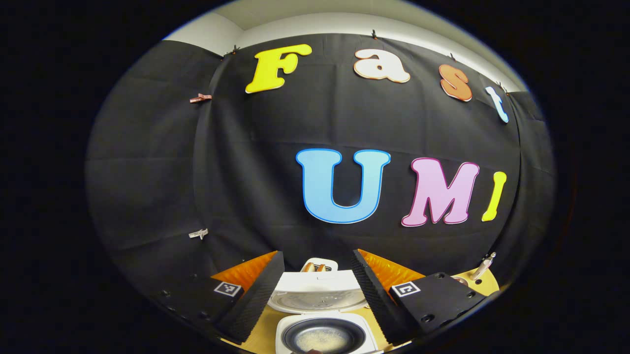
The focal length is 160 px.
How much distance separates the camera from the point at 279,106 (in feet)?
1.796

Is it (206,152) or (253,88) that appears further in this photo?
(206,152)

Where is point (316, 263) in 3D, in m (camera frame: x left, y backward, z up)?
(-0.004, -0.512, -0.351)

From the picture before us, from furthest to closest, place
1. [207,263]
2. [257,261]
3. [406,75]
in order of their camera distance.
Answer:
[207,263]
[406,75]
[257,261]

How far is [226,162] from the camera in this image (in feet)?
1.973

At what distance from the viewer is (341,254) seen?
23.11 inches

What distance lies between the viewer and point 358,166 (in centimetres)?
54.2

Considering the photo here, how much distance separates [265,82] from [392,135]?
578mm

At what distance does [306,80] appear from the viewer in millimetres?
516

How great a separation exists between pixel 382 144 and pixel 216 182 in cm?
71.7

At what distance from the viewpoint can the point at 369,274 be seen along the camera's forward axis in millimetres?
94

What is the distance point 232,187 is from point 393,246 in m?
0.739

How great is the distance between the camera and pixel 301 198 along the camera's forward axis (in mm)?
597

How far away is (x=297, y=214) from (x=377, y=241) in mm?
346

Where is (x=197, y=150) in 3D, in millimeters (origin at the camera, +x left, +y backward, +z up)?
(550, -573, 158)

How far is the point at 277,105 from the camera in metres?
0.547

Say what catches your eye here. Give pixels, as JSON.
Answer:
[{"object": "white rice cooker", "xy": [322, 327]}]

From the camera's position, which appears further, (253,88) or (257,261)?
(253,88)
